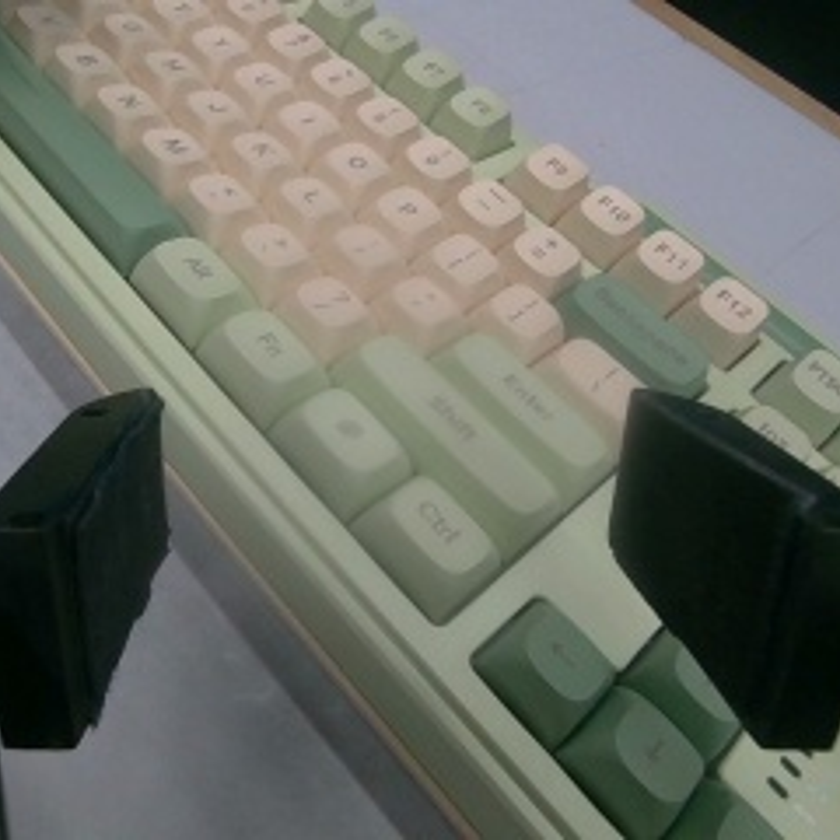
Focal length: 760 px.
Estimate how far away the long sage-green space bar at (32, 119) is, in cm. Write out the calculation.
True span ≈ 1.6 cm
Edge pixels: (8, 142), (60, 95)
Span in the image = sqrt((60 - 8)^2 + (142 - 95)^2) = 70 px
Distance from the camera = focal length * true span / span in the image = 760 * 1.6 / 70 = 17.4 cm
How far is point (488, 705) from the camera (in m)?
0.12
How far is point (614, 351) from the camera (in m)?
0.17
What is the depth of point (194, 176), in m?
0.17
